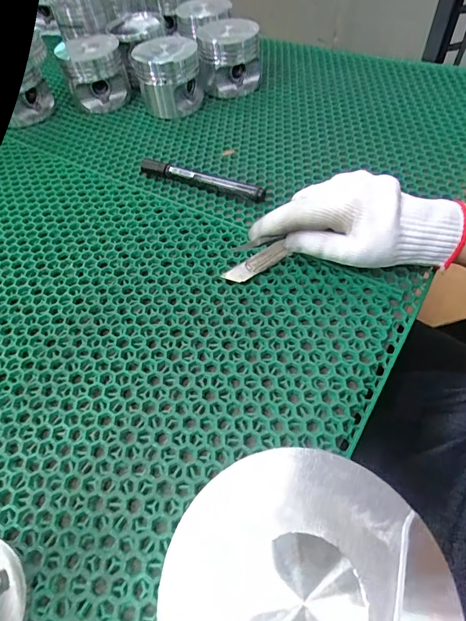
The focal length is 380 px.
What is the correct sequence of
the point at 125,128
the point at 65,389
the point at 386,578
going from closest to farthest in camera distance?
the point at 386,578
the point at 65,389
the point at 125,128

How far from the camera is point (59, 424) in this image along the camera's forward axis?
10.46 inches

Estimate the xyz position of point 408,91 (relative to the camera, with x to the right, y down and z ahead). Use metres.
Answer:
(0.227, -0.283, 0.488)

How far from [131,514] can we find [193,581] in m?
0.142

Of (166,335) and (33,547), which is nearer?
(33,547)

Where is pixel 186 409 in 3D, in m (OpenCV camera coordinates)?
(-0.033, 0.070, 0.270)

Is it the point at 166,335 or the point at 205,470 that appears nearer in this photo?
the point at 205,470

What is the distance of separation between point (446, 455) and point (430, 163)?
301 millimetres

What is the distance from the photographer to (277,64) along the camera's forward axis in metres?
0.535

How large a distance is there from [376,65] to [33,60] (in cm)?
44.4

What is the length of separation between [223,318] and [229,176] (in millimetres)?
185

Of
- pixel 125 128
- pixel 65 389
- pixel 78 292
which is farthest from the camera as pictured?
pixel 125 128

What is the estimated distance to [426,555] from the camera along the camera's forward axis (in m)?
0.106

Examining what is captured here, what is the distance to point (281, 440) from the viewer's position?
251mm

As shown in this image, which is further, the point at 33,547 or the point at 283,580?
the point at 33,547

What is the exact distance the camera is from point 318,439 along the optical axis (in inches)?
9.75

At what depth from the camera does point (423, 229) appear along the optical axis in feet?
0.930

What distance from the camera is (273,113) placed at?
48.1 centimetres

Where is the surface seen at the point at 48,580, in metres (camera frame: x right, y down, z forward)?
(-0.105, 0.154, 0.216)

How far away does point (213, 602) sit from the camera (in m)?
0.106

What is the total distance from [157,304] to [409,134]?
351 millimetres

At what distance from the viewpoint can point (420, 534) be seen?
0.108 metres

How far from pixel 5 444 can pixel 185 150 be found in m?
0.349
